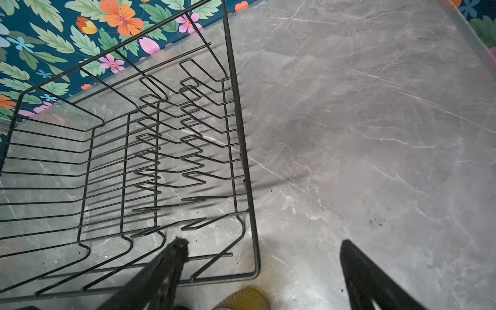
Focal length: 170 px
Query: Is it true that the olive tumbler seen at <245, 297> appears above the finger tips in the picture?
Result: Nope.
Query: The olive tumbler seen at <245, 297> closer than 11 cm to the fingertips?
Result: Nope.
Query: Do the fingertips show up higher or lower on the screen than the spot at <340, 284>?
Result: Higher.
